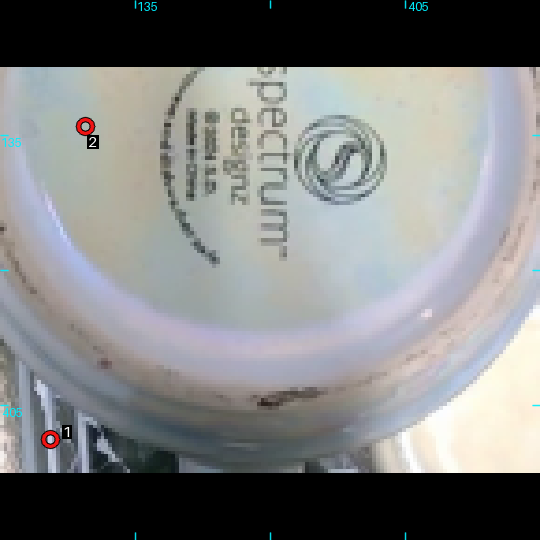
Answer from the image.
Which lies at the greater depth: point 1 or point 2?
It's point 1.
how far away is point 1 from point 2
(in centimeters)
About 24.1 centimetres.
